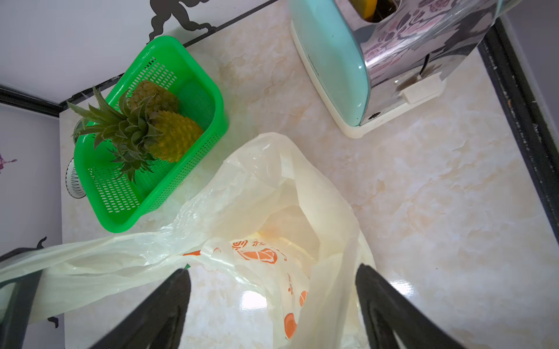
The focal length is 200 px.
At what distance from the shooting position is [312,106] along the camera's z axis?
1.364 feet

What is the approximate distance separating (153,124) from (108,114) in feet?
0.205

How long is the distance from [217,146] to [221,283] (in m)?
0.292

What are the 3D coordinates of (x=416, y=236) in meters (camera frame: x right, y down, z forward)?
(0.249, 0.110, 0.339)

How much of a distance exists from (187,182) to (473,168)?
57.0 cm

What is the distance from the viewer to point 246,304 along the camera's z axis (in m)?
0.417

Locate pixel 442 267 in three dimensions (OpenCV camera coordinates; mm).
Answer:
(282, 155, 325)

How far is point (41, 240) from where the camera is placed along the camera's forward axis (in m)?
0.603

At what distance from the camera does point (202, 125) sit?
48.3cm

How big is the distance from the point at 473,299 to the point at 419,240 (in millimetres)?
105

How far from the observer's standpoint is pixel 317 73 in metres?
0.365

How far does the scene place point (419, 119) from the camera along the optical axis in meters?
0.356

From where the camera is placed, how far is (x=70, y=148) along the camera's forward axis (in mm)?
628

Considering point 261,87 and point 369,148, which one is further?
point 261,87

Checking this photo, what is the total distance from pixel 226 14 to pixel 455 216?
2.102 feet

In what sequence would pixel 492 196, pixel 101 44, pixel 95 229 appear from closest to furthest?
1. pixel 492 196
2. pixel 101 44
3. pixel 95 229

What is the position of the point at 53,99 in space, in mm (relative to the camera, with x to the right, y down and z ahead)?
(-726, -210, 645)

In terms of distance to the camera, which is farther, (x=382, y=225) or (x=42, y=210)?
(x=42, y=210)

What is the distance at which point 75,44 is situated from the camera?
1.627 ft

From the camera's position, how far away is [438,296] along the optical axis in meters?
0.322

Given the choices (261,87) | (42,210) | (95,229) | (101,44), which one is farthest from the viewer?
(42,210)

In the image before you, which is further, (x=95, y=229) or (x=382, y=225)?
(x=95, y=229)

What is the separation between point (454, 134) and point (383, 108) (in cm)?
14.5
